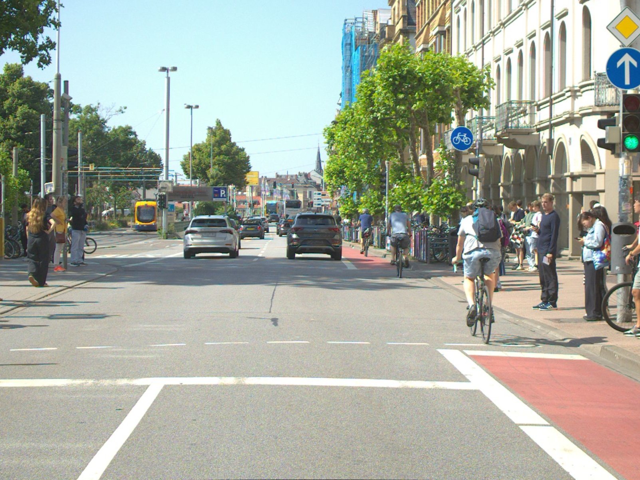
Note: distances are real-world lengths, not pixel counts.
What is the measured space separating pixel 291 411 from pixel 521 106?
38642 mm

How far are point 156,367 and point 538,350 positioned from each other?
189 inches

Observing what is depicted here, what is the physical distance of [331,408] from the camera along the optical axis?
10.5 metres

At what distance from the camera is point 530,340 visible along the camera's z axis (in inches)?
659

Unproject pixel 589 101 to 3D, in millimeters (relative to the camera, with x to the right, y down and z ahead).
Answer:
(8326, -4266, 42431)

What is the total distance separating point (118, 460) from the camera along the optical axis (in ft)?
27.1

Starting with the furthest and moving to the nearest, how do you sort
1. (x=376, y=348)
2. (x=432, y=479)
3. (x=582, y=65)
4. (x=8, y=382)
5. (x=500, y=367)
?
(x=582, y=65), (x=376, y=348), (x=500, y=367), (x=8, y=382), (x=432, y=479)

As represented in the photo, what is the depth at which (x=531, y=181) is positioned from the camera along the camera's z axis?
5281cm

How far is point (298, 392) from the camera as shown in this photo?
37.2 feet

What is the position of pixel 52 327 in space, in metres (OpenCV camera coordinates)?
(-3.31, 1.08, 16.89)

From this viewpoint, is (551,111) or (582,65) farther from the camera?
(551,111)

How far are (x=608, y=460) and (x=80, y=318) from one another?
35.6 ft

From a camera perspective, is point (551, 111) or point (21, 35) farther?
point (551, 111)

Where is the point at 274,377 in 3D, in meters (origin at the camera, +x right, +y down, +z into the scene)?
(-0.41, 1.22, 12.19)

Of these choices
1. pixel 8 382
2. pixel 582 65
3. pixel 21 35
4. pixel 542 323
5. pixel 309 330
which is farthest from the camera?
pixel 582 65

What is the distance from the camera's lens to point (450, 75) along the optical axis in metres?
44.2

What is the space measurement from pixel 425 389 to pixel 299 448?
10.5 feet

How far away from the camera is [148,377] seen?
1227 centimetres

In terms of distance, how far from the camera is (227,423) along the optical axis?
9.67 metres

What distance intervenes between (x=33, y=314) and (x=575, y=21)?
2926 cm

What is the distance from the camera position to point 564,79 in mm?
45582

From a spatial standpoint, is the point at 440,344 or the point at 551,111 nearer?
the point at 440,344

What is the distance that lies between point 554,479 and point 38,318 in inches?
461
